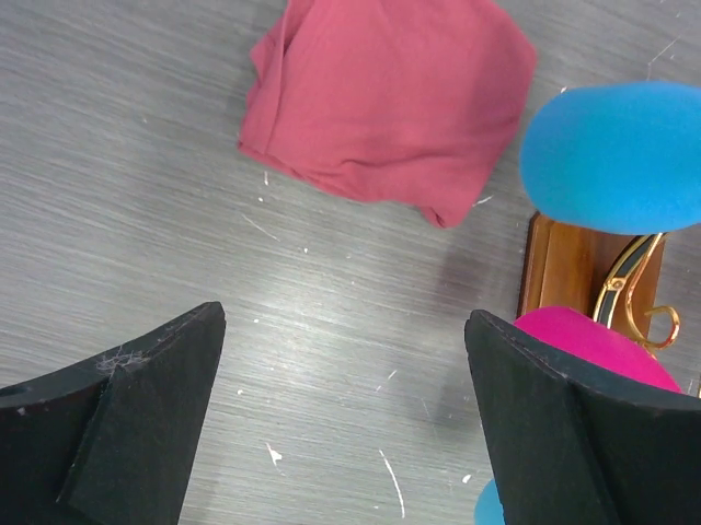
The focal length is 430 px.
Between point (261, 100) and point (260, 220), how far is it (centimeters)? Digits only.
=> 9.5
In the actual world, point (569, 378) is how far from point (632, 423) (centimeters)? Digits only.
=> 2.2
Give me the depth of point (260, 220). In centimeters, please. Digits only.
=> 35.3
